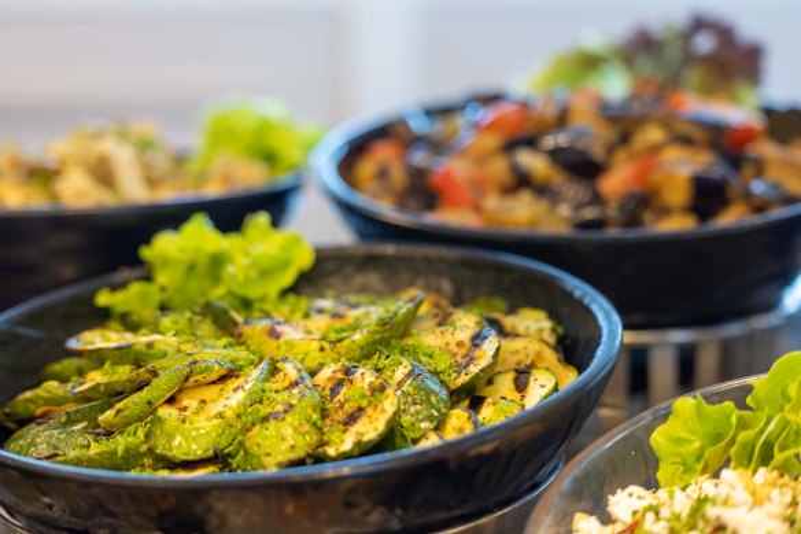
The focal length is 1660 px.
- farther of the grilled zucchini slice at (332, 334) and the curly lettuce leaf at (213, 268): The curly lettuce leaf
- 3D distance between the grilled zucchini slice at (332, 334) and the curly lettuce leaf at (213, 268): 15 cm
